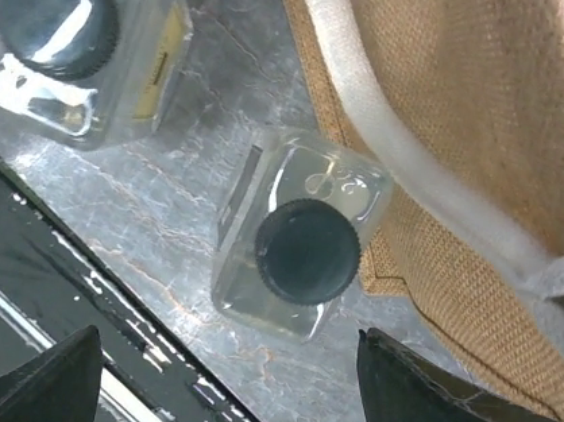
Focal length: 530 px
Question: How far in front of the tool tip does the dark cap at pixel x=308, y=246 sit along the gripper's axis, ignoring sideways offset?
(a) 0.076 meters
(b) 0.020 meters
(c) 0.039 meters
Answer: c

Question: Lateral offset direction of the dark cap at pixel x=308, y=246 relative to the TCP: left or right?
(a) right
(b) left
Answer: a

